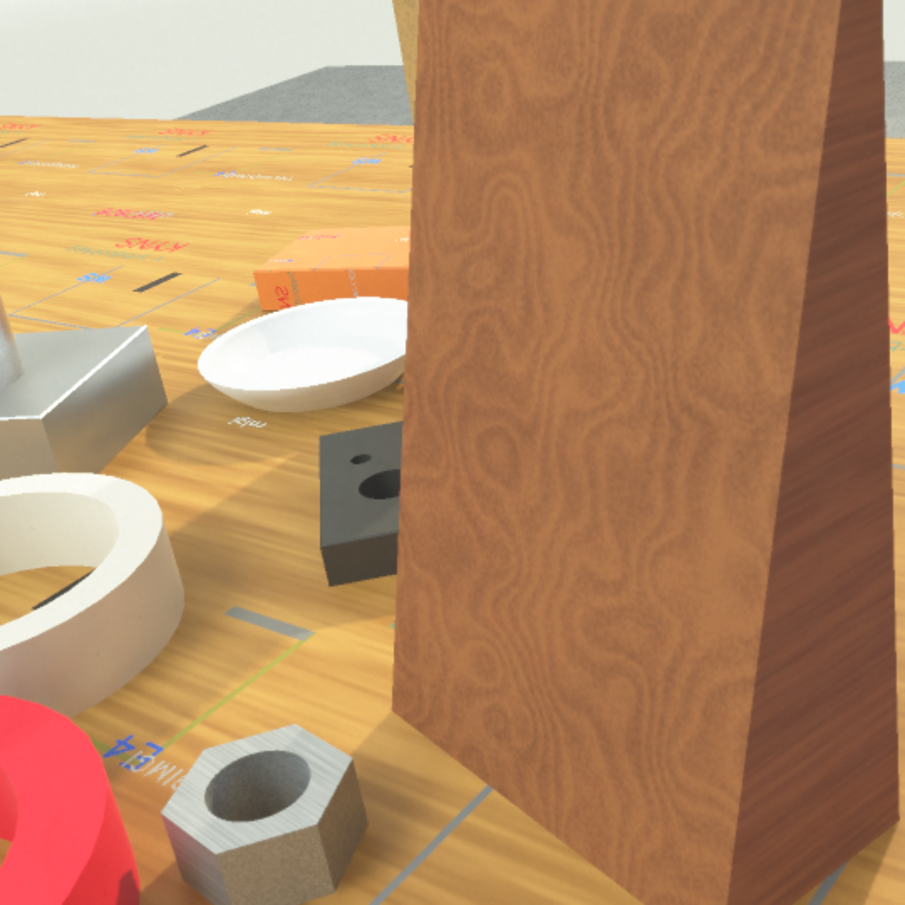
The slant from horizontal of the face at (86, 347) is 0 degrees.
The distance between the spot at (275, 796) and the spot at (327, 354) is 24.9 cm.
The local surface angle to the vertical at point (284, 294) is 0 degrees.
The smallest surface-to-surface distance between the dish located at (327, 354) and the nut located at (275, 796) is 18.8 cm.
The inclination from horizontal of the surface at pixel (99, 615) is 90 degrees.
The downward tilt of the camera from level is 25 degrees.
